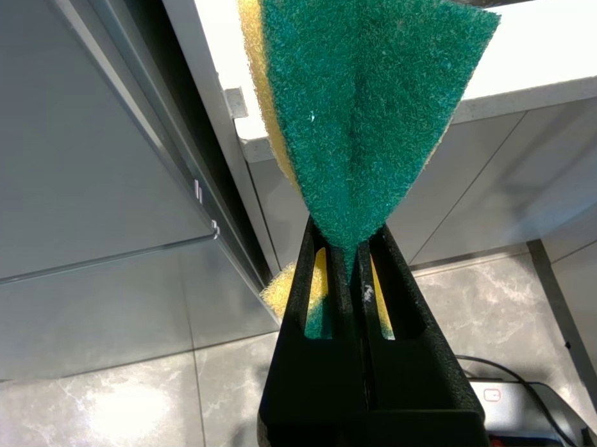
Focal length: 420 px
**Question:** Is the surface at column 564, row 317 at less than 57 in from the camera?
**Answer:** Yes.

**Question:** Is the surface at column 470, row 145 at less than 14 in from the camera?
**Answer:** No.

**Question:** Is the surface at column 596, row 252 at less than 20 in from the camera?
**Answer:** No.

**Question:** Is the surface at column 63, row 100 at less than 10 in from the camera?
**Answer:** Yes.

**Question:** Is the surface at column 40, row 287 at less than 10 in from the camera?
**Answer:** No.

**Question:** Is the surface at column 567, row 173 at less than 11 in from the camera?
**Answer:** No.

